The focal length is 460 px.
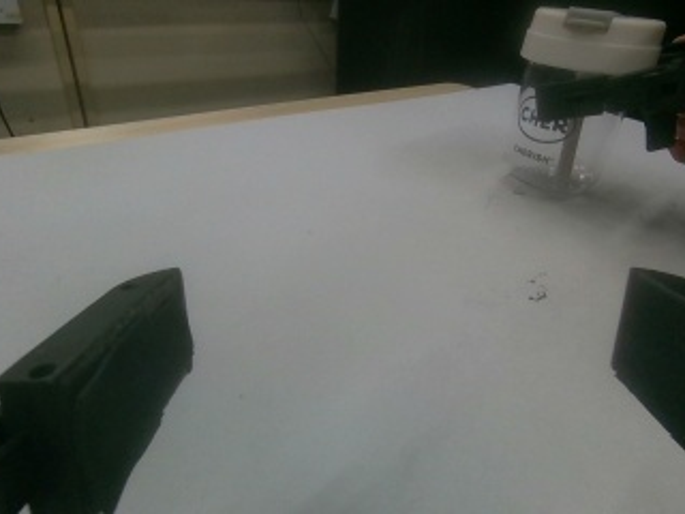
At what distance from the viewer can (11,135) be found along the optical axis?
1.17 meters

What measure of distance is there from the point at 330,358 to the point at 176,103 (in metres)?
1.51

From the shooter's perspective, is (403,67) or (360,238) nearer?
(360,238)

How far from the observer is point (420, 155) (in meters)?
0.39

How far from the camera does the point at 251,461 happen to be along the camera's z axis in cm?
14.9

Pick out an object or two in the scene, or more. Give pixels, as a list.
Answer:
- clear jar (555, 133)

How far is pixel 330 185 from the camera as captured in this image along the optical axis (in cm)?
32.6

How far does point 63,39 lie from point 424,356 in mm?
1383

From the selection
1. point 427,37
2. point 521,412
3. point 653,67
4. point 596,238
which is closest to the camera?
point 521,412

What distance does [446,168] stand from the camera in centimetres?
37.1

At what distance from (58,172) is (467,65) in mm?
1075

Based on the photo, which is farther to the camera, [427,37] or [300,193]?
[427,37]

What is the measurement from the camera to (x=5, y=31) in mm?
1102

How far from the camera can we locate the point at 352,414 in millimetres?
167

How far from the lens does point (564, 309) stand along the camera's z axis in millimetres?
230

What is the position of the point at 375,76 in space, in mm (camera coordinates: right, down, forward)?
(108, -589, 1503)

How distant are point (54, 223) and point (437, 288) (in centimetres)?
20.8

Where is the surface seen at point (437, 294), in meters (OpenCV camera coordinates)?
(0.048, 0.019, 0.231)
